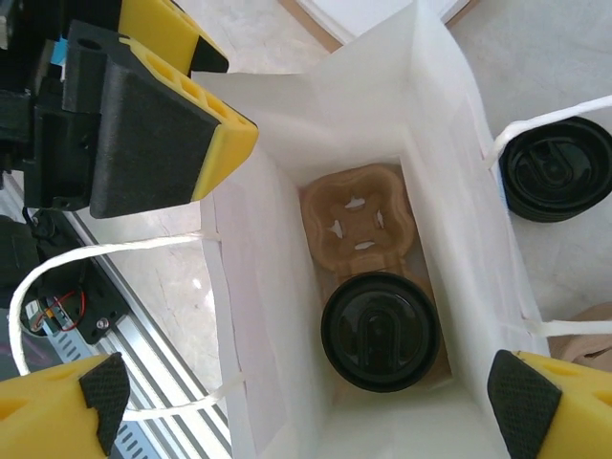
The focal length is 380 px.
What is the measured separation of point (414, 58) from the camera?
17.8cm

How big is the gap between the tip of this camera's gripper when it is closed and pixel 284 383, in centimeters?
13.3

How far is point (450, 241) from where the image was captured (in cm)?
23.0

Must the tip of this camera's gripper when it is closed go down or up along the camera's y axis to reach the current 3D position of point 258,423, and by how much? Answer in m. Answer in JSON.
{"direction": "down", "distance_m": 0.052}

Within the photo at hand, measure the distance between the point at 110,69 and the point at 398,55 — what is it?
0.128 metres

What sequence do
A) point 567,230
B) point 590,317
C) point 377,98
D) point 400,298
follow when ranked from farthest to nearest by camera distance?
1. point 567,230
2. point 590,317
3. point 400,298
4. point 377,98

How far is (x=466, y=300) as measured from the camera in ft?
0.732

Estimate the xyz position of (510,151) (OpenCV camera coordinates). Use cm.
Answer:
(19.1, -7.3, 34.2)

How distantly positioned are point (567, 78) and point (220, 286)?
16.62 inches

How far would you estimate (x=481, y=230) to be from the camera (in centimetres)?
17.0

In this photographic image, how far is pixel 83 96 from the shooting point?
0.112 m

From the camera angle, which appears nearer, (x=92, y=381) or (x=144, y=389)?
(x=92, y=381)

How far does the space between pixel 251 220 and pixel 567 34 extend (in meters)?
0.406

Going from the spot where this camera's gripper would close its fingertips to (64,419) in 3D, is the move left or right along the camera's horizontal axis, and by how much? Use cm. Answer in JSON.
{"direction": "left", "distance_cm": 4.6}

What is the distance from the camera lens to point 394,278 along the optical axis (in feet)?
0.937

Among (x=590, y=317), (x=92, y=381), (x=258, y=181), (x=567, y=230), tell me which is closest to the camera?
(x=92, y=381)

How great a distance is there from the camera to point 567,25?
39.2cm

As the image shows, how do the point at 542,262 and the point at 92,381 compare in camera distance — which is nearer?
the point at 92,381

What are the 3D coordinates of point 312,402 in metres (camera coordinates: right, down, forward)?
(0.007, 0.118, 0.258)

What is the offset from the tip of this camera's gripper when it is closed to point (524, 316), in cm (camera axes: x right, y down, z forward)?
(8.1, -0.3, 4.4)

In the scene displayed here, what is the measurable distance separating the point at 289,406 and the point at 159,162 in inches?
6.07

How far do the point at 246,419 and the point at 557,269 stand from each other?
13.67 inches

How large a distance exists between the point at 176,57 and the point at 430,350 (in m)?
0.249

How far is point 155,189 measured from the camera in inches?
5.43

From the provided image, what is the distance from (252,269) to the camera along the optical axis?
206 millimetres

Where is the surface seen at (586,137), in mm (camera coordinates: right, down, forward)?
(250, -82, 327)

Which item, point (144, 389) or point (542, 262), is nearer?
point (542, 262)
